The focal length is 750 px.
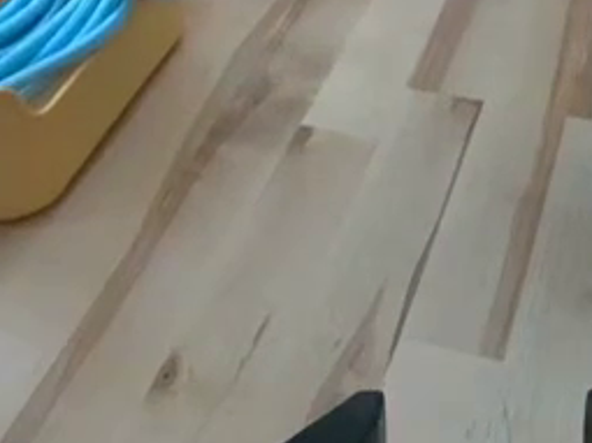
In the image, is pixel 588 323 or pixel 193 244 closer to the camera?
pixel 588 323

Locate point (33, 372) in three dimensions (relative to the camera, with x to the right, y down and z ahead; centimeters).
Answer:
(-10.4, 6.2, 31.6)

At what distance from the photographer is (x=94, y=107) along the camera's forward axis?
1.247 feet

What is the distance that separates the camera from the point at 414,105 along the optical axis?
401mm

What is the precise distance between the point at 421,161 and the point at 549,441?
0.158m

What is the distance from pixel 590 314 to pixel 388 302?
0.280 feet

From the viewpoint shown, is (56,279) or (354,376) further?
(56,279)

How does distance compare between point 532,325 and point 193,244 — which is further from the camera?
point 193,244

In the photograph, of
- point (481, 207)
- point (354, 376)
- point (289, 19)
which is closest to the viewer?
point (354, 376)

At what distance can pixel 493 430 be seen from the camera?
271 mm

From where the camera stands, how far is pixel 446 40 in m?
0.435

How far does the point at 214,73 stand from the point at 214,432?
221mm

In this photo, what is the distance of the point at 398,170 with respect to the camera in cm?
37.0

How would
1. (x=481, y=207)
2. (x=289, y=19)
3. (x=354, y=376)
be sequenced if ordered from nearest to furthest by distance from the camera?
(x=354, y=376) → (x=481, y=207) → (x=289, y=19)

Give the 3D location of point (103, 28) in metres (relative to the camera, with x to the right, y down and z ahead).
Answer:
(-0.085, -0.086, 0.364)

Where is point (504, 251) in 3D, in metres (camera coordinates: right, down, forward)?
(0.094, 0.013, 0.328)

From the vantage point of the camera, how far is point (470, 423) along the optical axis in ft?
0.900

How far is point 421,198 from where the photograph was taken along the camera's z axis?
35.6 cm

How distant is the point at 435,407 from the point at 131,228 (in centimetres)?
16.8

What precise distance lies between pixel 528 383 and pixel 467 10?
10.14 inches

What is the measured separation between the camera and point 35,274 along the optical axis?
352 mm

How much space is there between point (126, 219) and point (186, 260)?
0.041m

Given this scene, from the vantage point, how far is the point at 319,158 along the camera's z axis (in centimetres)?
38.1
